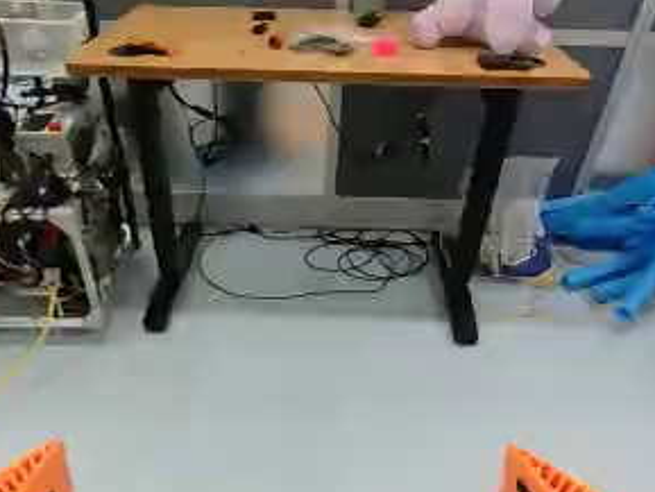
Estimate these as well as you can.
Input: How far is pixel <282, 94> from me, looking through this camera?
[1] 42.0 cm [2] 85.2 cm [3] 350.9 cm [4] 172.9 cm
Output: 4
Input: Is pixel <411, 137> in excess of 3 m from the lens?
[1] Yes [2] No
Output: 2
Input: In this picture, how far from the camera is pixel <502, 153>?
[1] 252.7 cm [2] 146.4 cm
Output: 2
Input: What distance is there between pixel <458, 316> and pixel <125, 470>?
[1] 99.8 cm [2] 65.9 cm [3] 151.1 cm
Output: 1
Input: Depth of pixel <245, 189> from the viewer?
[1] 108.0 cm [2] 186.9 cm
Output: 2
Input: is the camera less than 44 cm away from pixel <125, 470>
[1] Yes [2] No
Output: 2
